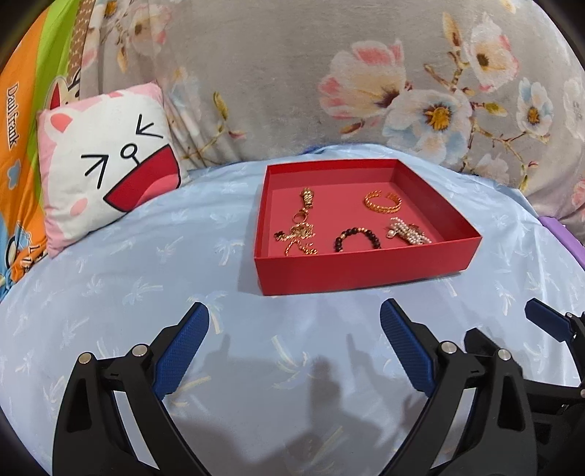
Operator: the spot at (x=188, y=396) vs the spot at (x=290, y=60), which is further away
Robot: The spot at (x=290, y=60)
Operator: So is the spot at (x=393, y=263) further from the camera than 0.4 m, would you say?
Robot: No
Operator: For this image, determine the depth of the spot at (x=216, y=162).
Robot: 0.519 m
Operator: How far apart, point to point, are the spot at (x=188, y=396) and the spot at (x=160, y=89)?
Robot: 0.660 m
Operator: how far between the spot at (x=290, y=60) and the spot at (x=249, y=172)
Robot: 0.251 m
Operator: The spot at (x=204, y=319) vs the spot at (x=249, y=172): is the first one nearer the camera?
Robot: Yes
